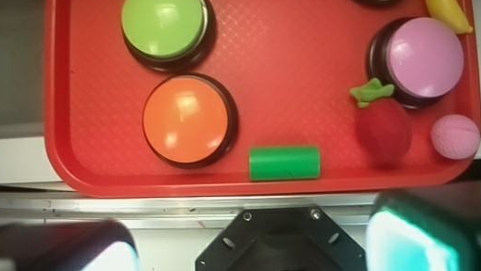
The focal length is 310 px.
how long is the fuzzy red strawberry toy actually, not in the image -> 7.1 centimetres
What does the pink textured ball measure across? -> 4.0 centimetres
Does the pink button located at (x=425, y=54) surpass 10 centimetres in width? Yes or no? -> No
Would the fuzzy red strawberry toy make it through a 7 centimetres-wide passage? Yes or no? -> Yes
